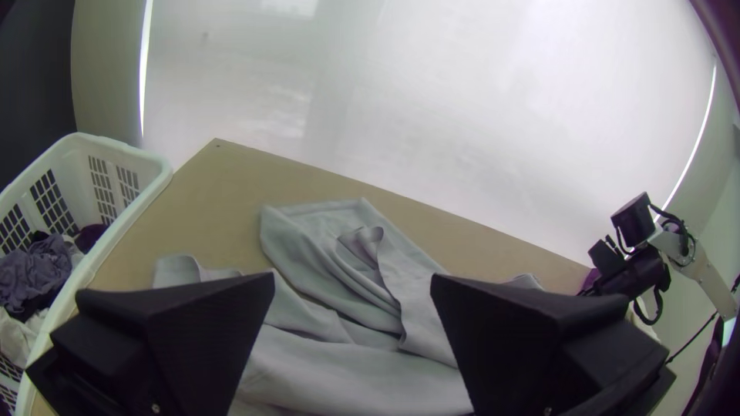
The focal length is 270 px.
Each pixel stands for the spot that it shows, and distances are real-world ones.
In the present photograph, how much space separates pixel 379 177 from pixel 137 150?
0.525 m

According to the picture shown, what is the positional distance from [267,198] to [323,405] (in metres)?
0.294

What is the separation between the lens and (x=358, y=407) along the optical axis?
0.619 ft

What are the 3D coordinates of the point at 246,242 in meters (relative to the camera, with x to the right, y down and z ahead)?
(-0.132, 0.037, 0.314)

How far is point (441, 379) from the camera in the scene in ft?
0.729

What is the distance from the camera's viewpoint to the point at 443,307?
0.303 feet

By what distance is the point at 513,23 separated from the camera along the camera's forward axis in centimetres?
36.3

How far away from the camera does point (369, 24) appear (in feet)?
1.381

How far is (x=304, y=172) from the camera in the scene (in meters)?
0.466

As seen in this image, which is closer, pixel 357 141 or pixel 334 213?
pixel 334 213

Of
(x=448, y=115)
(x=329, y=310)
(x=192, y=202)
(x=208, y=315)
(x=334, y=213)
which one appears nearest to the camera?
(x=208, y=315)

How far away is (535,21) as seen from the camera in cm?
34.3

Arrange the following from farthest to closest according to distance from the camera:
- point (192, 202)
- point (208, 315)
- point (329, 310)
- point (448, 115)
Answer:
1. point (448, 115)
2. point (192, 202)
3. point (329, 310)
4. point (208, 315)

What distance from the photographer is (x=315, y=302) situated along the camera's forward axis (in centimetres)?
28.3

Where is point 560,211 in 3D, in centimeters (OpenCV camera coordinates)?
(61.3, -0.5, 60.2)

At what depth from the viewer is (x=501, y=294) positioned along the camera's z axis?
0.203 feet

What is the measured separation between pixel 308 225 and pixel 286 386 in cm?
22.3

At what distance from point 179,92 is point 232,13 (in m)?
0.249

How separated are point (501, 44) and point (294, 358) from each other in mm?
629

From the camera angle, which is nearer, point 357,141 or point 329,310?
point 329,310

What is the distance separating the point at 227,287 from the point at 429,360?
0.778 feet

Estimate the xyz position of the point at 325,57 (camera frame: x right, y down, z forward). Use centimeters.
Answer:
(-5.2, -31.4, 46.9)

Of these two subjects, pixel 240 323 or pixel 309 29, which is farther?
pixel 309 29
